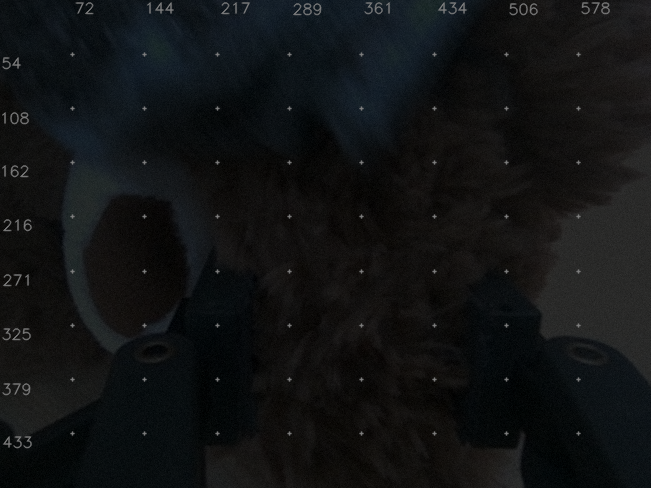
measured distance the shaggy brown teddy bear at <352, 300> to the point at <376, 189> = 1.9 cm
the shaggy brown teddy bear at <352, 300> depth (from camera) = 8.0 cm
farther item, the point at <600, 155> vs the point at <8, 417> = the point at <8, 417>
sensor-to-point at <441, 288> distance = 8.2 cm
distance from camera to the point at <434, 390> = 8.2 cm
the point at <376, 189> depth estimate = 8.1 cm
